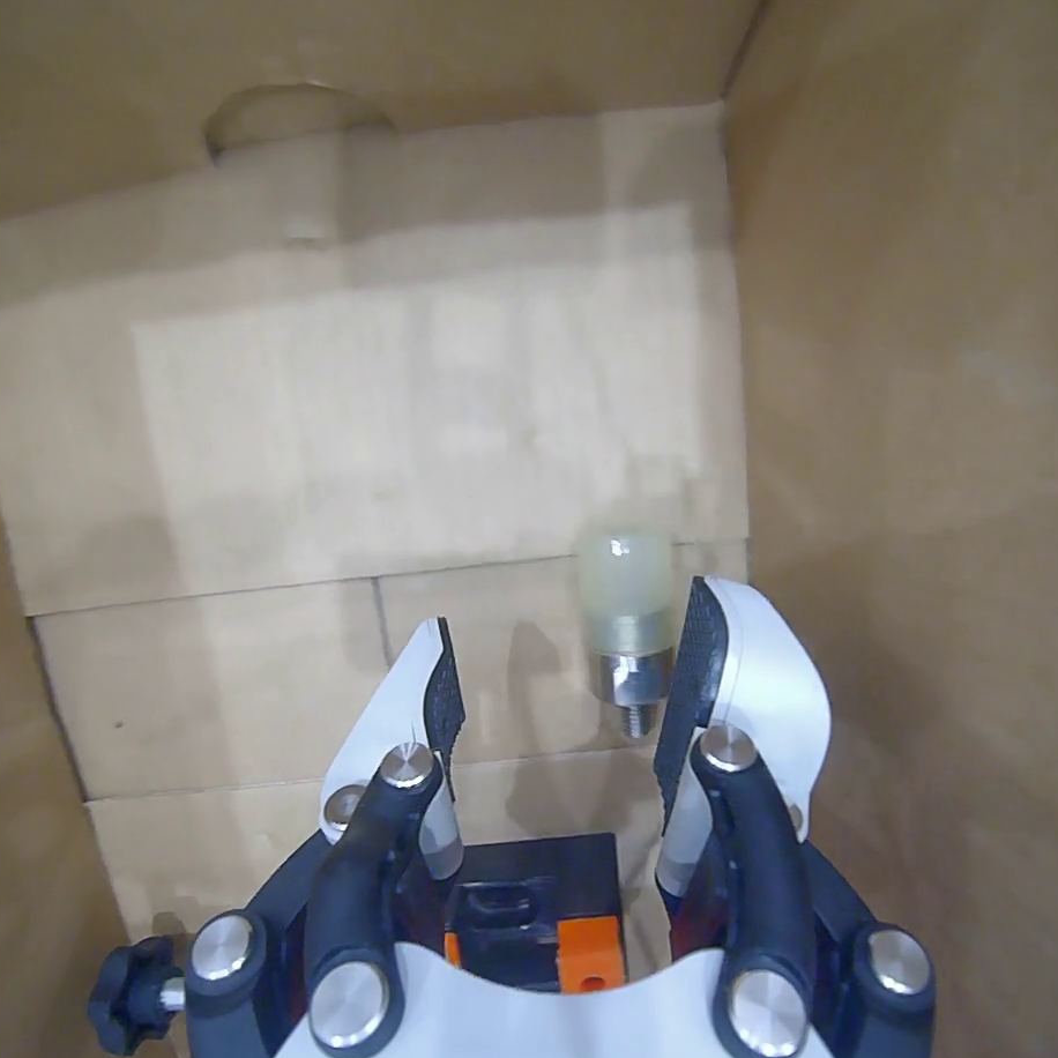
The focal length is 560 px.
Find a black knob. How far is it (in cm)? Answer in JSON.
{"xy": [127, 985], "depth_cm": 16.5}
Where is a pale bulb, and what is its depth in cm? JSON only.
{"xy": [625, 611], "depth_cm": 15.3}
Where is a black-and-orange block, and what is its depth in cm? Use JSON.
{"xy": [531, 907], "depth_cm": 16.6}
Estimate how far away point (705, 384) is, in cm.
16.2
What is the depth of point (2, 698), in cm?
15.4
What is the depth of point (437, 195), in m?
0.147
